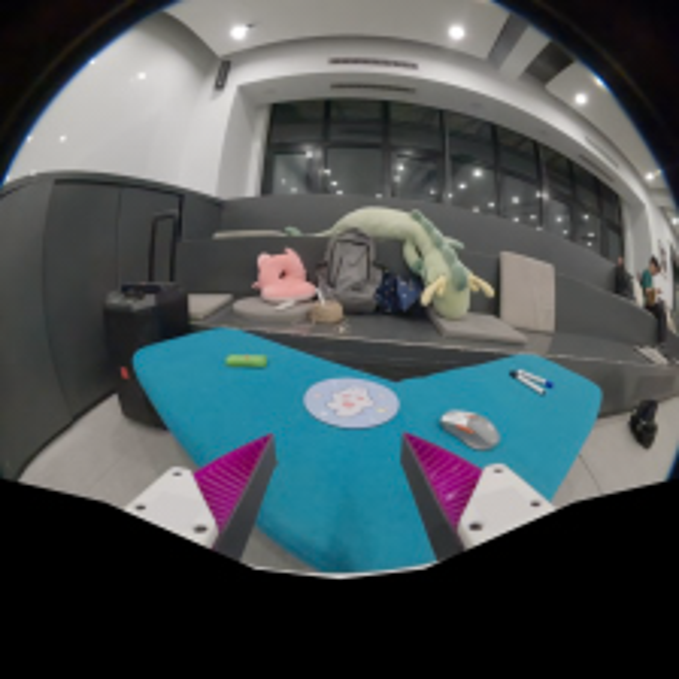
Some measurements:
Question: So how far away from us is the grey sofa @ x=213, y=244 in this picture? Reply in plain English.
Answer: That's 148.7 cm.

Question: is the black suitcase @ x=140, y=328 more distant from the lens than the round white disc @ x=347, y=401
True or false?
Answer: True

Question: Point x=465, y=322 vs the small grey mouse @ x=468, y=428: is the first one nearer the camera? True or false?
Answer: False

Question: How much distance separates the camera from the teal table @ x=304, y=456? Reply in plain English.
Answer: Roughly 38.6 cm from the viewpoint.

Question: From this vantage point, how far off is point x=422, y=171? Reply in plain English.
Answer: Roughly 248.5 cm.

